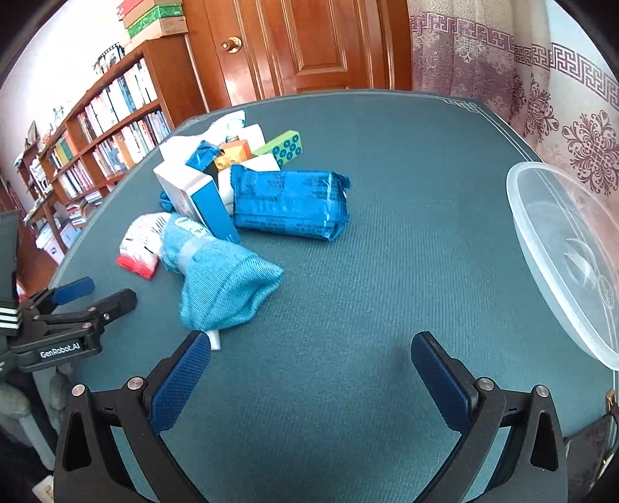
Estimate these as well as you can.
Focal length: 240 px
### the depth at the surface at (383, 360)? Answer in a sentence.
In this image, the depth of the surface at (383, 360) is roughly 118 mm.

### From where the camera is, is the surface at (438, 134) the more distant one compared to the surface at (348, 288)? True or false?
True.

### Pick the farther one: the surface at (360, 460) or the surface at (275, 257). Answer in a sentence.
Of the pair the surface at (360, 460) and the surface at (275, 257), the one farther out is the surface at (275, 257).

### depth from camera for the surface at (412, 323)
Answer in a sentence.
Seen from the camera, the surface at (412, 323) lies at a depth of 126 mm.

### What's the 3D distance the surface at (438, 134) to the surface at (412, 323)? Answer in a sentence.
The segment joining the surface at (438, 134) and the surface at (412, 323) has a length of 274 mm.

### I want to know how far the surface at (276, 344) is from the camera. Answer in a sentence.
The estimated depth of the surface at (276, 344) from the camera is 133 mm.

